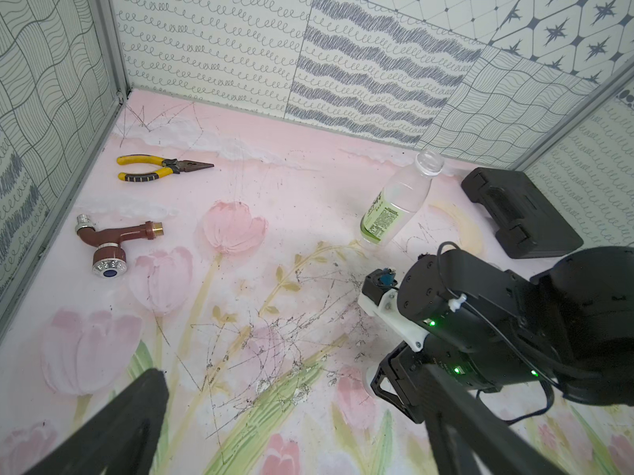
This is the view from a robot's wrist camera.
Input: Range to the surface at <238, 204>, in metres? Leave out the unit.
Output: 0.488
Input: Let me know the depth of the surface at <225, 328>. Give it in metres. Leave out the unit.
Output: 0.366
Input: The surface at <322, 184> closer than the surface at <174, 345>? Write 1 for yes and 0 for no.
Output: 0
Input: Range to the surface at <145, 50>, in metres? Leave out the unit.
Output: 0.543
